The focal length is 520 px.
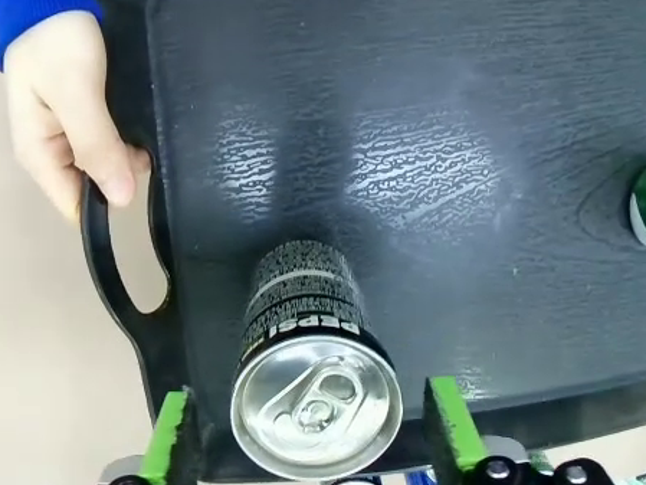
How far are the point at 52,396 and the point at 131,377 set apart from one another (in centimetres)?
9.9

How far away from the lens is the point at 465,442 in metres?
0.110

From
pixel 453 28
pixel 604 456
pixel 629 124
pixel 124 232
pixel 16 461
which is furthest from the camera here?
pixel 604 456

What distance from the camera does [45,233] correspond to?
0.435 metres

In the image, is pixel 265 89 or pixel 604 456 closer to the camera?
pixel 265 89

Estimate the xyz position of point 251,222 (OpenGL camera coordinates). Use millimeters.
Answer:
(-39, 11, -279)

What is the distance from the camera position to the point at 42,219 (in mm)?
431

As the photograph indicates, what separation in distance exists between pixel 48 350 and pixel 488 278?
41.8 centimetres

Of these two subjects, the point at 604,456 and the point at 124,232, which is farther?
the point at 604,456

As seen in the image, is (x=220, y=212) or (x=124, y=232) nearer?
(x=220, y=212)

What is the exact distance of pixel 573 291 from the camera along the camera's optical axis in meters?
0.305

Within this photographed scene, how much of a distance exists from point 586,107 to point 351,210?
15.3 centimetres

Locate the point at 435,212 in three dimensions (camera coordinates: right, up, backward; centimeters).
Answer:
(6.2, 1.7, -28.4)

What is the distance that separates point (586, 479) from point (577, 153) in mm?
234

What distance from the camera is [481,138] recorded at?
0.274 m

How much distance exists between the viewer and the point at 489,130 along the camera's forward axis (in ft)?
0.896

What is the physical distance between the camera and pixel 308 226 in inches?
11.08

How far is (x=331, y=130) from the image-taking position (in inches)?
10.54

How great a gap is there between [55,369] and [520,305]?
1.432 ft

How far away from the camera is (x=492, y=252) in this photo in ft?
0.960

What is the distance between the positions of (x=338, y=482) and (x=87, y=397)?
0.914 feet

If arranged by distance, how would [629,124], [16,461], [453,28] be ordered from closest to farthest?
[453,28] → [629,124] → [16,461]

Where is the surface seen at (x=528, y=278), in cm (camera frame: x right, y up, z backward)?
(12.5, -2.1, -29.9)
